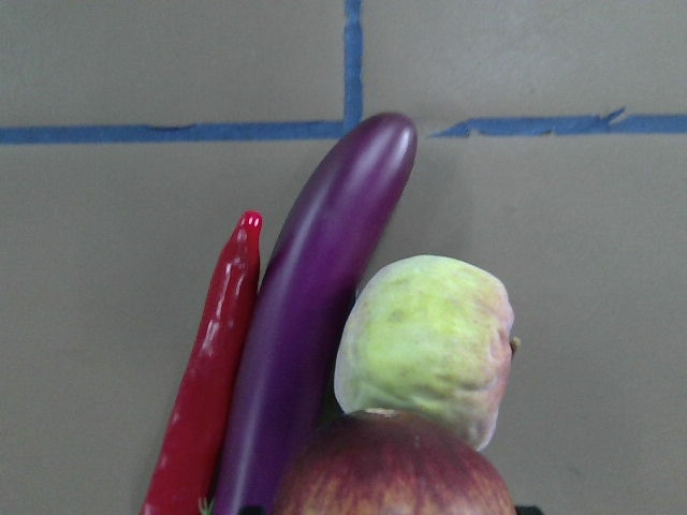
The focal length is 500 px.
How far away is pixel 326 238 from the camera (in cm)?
21.4

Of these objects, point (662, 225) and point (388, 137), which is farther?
point (662, 225)

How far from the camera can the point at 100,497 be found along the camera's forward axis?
24.6cm

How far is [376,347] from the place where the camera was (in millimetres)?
184

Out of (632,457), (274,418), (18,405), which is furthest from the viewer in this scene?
(18,405)

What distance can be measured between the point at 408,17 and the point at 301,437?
0.716 ft

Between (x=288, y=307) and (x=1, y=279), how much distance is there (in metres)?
0.167

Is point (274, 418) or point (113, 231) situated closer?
point (274, 418)

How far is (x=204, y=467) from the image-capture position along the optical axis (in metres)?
0.221

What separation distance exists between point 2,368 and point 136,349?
0.238 ft

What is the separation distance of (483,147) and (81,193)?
21.4 cm

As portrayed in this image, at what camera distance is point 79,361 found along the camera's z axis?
255 millimetres

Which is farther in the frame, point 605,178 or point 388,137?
point 605,178

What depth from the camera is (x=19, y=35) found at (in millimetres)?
280

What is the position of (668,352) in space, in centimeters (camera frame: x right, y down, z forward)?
(15.5, 4.6, 23.7)

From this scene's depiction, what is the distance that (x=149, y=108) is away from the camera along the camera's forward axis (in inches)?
10.60

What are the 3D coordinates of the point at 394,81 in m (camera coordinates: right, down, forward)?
(0.026, -0.092, 0.261)

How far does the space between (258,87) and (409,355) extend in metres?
0.169

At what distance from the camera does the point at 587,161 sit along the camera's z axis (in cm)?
25.0

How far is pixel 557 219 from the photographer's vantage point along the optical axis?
9.75 inches

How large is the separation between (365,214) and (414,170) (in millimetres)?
52

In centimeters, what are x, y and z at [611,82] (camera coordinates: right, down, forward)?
(13.6, -8.9, 25.4)

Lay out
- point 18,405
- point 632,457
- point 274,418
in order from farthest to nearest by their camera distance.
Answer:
point 18,405
point 632,457
point 274,418
